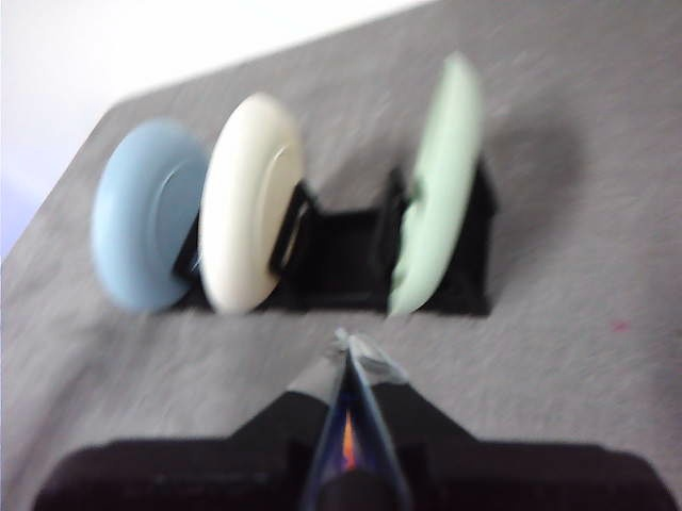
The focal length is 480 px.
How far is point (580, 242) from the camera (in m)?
0.391
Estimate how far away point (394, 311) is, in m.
0.328
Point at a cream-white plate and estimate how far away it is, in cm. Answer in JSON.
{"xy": [250, 196], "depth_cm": 36.1}
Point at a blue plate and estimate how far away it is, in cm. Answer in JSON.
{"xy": [144, 213], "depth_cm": 43.7}
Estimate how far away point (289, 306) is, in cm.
47.2
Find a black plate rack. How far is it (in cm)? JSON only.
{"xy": [346, 257], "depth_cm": 48.9}
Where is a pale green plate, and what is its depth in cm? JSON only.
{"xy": [437, 181], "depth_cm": 26.8}
